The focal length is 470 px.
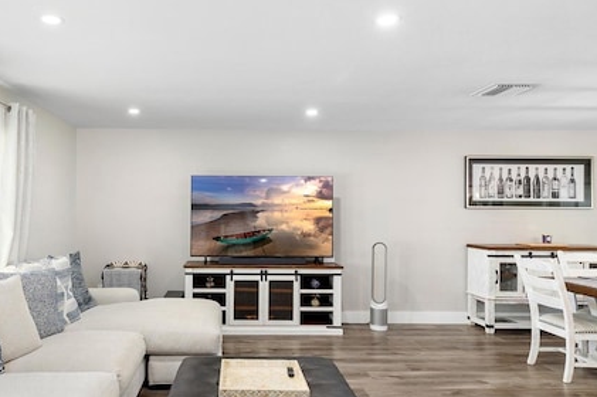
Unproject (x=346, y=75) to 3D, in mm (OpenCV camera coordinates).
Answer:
(347, -914, 3643)

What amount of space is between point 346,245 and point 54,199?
11.3 ft

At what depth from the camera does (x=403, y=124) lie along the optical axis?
563 cm

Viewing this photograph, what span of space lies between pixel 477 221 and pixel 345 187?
1.70 m

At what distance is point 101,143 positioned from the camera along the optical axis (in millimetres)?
5582

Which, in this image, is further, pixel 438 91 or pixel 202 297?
pixel 202 297

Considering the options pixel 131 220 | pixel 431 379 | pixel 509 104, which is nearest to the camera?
pixel 431 379

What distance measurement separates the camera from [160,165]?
223 inches

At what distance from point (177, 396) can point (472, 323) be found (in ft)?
15.2

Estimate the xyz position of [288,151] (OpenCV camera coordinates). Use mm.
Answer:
(-141, -581, 5880)

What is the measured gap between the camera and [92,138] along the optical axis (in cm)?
557

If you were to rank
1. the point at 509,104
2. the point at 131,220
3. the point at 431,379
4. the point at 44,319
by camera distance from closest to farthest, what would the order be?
the point at 44,319 → the point at 431,379 → the point at 509,104 → the point at 131,220

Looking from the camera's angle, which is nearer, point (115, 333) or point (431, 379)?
point (115, 333)

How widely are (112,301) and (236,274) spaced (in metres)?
1.50

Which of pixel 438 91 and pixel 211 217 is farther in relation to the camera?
pixel 211 217

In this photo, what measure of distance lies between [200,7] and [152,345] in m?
2.28

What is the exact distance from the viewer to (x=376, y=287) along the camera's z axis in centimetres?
587

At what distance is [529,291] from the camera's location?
4397mm

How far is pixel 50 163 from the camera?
4736mm

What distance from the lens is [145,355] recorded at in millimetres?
3264

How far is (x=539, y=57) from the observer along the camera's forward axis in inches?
131

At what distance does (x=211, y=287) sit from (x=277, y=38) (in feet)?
10.4

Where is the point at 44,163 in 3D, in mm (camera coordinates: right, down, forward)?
(-2622, -361, 4595)
